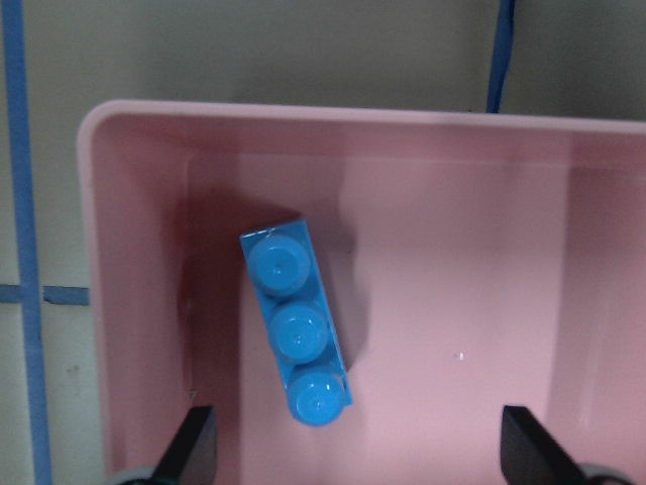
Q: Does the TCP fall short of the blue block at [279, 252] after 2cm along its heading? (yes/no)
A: Yes.
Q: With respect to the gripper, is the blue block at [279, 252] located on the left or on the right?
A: Left.
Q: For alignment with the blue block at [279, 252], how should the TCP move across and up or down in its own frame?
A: 3.2cm to the left; 5.0cm up.
